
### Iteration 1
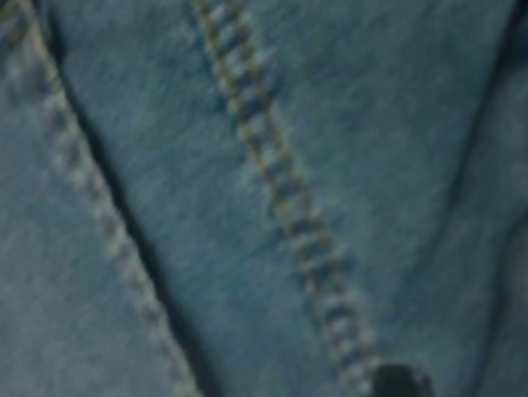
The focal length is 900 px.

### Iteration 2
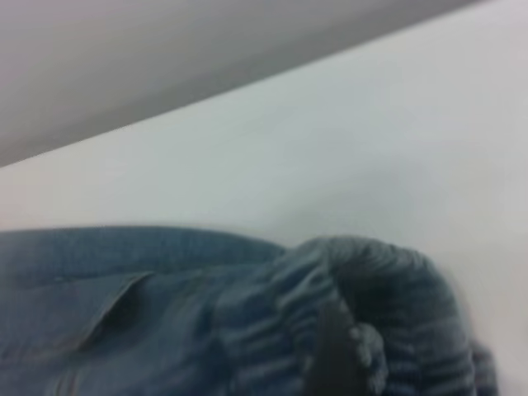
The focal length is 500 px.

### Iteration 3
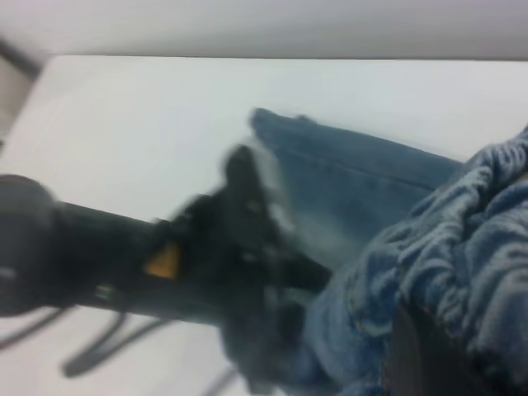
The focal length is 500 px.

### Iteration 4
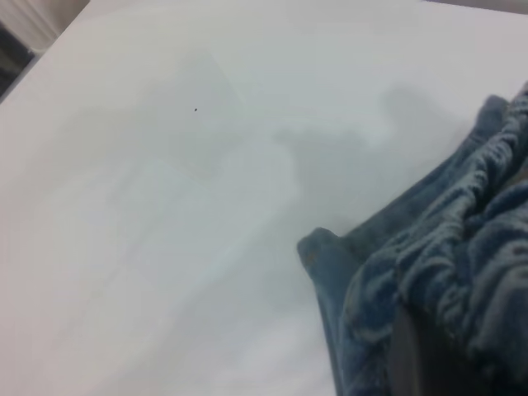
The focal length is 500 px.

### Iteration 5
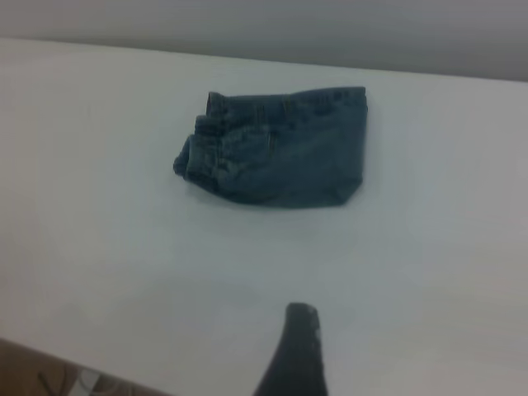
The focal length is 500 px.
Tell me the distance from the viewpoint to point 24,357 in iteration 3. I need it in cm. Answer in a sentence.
The depth at point 24,357 in iteration 3 is 67.0 centimetres.

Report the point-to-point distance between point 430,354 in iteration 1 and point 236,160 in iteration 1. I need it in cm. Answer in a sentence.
The distance separating point 430,354 in iteration 1 and point 236,160 in iteration 1 is roughly 5.2 centimetres.

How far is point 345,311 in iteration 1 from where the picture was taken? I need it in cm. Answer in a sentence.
Point 345,311 in iteration 1 lies at roughly 16.9 centimetres from the camera.

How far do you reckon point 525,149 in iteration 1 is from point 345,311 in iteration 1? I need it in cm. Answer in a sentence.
In the real scene, point 525,149 in iteration 1 and point 345,311 in iteration 1 are separated by 4.7 centimetres, point to point.

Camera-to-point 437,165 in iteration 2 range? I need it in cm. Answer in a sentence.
Point 437,165 in iteration 2 appears at a camera distance of 26.3 centimetres.

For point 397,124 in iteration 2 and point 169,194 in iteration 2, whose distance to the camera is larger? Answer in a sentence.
Out of point 397,124 in iteration 2 and point 169,194 in iteration 2, the one further from the camera is point 169,194 in iteration 2.

